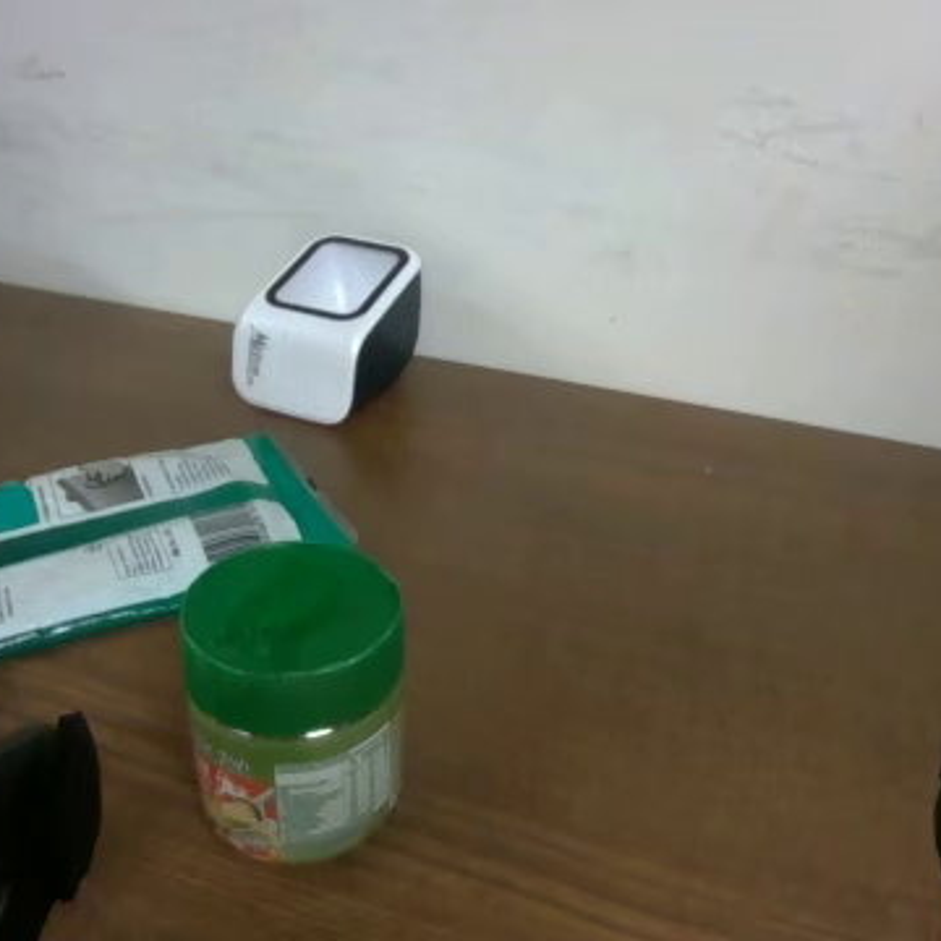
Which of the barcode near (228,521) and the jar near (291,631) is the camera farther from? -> The barcode.
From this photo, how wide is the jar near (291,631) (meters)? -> About 0.06 m.
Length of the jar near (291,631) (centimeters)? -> About 10 cm.
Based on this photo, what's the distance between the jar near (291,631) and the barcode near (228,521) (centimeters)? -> About 18 cm.
